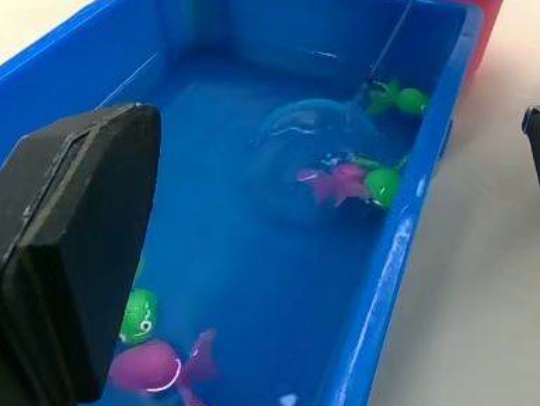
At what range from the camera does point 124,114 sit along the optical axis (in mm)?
80

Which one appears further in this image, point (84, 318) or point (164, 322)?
point (164, 322)

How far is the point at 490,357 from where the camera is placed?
213mm

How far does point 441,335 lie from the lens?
0.220 m

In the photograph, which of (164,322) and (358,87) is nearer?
(164,322)

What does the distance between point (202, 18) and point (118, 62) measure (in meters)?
0.067

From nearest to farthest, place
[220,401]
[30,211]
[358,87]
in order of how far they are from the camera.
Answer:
1. [30,211]
2. [220,401]
3. [358,87]

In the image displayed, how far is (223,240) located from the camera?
0.241 m

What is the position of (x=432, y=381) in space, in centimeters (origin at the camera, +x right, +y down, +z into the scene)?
(6.0, 6.5, 20.6)

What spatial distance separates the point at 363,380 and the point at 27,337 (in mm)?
84

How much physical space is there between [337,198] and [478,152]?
3.63 inches

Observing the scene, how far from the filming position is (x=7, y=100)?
23.8 centimetres

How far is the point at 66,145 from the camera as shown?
0.069m

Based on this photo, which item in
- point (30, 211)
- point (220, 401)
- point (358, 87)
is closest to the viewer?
point (30, 211)

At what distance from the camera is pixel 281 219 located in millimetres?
247

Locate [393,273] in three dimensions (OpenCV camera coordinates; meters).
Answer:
(0.033, 0.019, 0.148)

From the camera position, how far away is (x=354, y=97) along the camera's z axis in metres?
0.297

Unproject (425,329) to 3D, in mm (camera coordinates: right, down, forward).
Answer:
(62, 50, 221)

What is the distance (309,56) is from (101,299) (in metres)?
0.260

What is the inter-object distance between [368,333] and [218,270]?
106 mm

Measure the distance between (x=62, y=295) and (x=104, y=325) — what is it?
0.012 m

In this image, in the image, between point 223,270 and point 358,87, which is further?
point 358,87

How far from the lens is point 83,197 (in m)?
0.063
